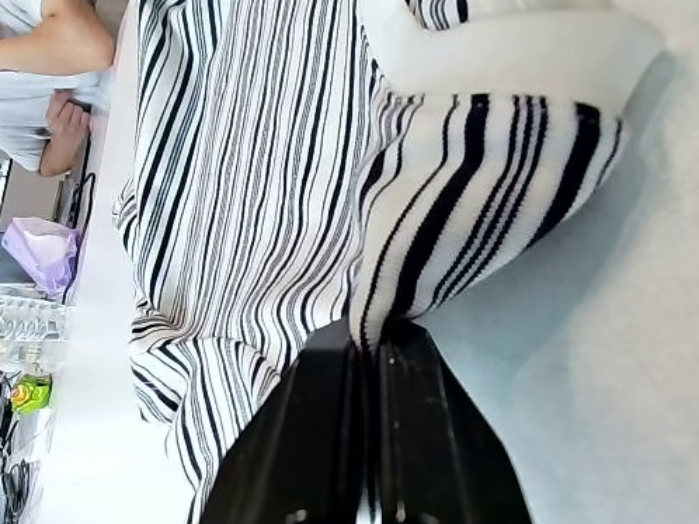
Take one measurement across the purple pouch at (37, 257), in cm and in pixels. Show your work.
True span ≈ 9.2 cm
Edge pixels: (31, 277), (49, 223)
Span in the image = √((49 − 31)² + (277 − 223)²) = 57 px
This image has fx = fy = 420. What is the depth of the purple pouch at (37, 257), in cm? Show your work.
Depth = focal length × true span ÷ span in the image = 420 × 9.2 ÷ 57 = 67.8 cm
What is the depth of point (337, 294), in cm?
13.0
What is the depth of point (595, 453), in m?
0.082
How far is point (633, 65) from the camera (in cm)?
8.2
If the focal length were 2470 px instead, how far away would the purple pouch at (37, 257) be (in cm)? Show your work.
Depth = focal length × true span ÷ span in the image = 2470 × 9.2 ÷ 57 = 398.7 cm
